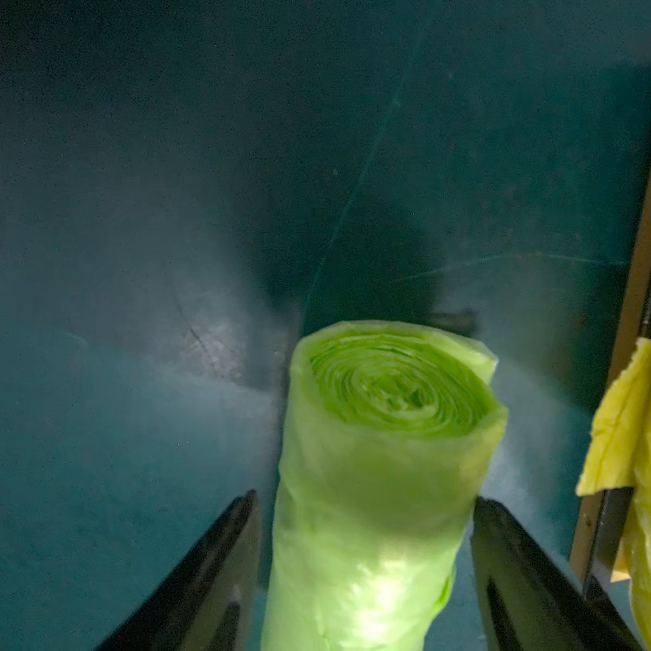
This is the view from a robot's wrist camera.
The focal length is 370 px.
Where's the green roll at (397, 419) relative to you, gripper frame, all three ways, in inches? right: 0.3, up: 1.2, forward: 0.0
